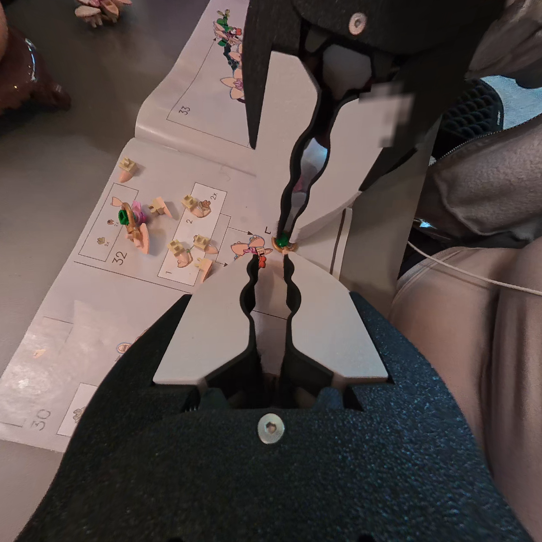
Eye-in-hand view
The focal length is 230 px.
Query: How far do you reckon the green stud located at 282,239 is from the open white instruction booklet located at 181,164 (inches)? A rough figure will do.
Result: 4 inches
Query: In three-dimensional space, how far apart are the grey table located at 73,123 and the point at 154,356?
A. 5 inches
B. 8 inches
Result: B. 8 inches
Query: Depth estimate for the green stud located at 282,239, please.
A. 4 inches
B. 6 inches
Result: B. 6 inches
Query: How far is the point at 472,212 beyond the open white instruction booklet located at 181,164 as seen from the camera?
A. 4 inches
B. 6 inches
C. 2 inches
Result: A. 4 inches
